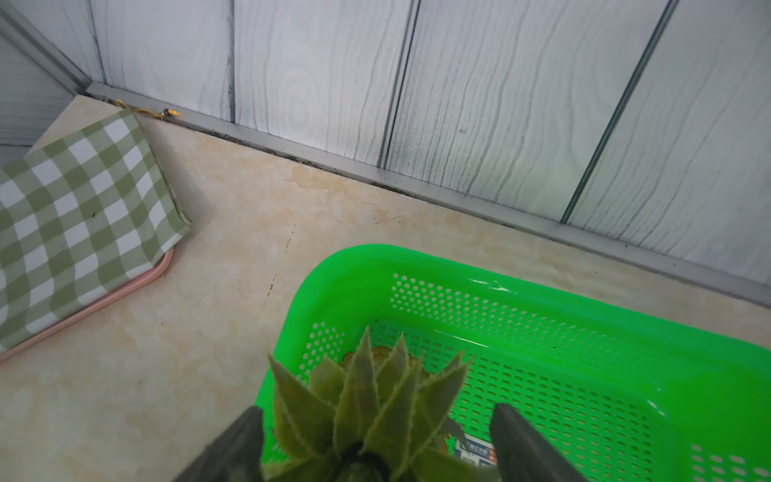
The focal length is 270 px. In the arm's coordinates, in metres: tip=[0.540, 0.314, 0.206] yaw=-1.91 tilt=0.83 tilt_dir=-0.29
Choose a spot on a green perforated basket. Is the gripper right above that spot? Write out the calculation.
Green perforated basket: pixel (643, 394)
Where the gripper would land: (390, 383)
Gap right in the image: about 0.234 m
Gap up in the image: about -0.005 m
Image right, in the arm's axes = (cos(yaw), sin(yaw)) = (cos(-1.91), sin(-1.91)) = (-0.333, -0.943)
Image up, in the arm's axes = (-sin(yaw), cos(yaw)) = (0.943, -0.333)
Move = gap right * image right + gap up * image up = 0.234 * (-0.333, -0.943) + (-0.005) * (0.943, -0.333) = (-0.083, -0.219) m
New position = tip + move = (0.540, 0.314) + (-0.083, -0.219) = (0.457, 0.095) m
Length of the move = sqrt((-0.083)^2 + (-0.219)^2) = 0.234 m
Lined up (within 0.02 m)? 0.234 >= 0.02, so no
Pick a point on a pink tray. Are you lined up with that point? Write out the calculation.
Pink tray: pixel (156, 272)
Where the gripper would land: (390, 383)
Gap right in the image: about -0.255 m
Gap up in the image: about 0.102 m
Image right, in the arm's axes = (cos(yaw), sin(yaw)) = (cos(-1.91), sin(-1.91)) = (-0.333, -0.943)
Image up, in the arm's axes = (-sin(yaw), cos(yaw)) = (0.943, -0.333)
Move = gap right * image right + gap up * image up = -0.255 * (-0.333, -0.943) + 0.102 * (0.943, -0.333) = (0.181, 0.206) m
New position = tip + move = (0.540, 0.314) + (0.181, 0.206) = (0.721, 0.520) m
Length of the move = sqrt(0.181^2 + 0.206^2) = 0.274 m
Lined up (within 0.02 m)? 0.274 >= 0.02, so no
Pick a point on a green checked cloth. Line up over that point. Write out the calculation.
Green checked cloth: pixel (92, 221)
Where the gripper would land: (390, 383)
Gap right in the image: about -0.355 m
Gap up in the image: about 0.161 m
Image right, in the arm's axes = (cos(yaw), sin(yaw)) = (cos(-1.91), sin(-1.91)) = (-0.333, -0.943)
Image up, in the arm's axes = (-sin(yaw), cos(yaw)) = (0.943, -0.333)
Move = gap right * image right + gap up * image up = -0.355 * (-0.333, -0.943) + 0.161 * (0.943, -0.333) = (0.270, 0.281) m
New position = tip + move = (0.540, 0.314) + (0.270, 0.281) = (0.810, 0.595) m
Length of the move = sqrt(0.270^2 + 0.281^2) = 0.390 m
Lined up before moving (within 0.02 m)? 0.390 >= 0.02, so no
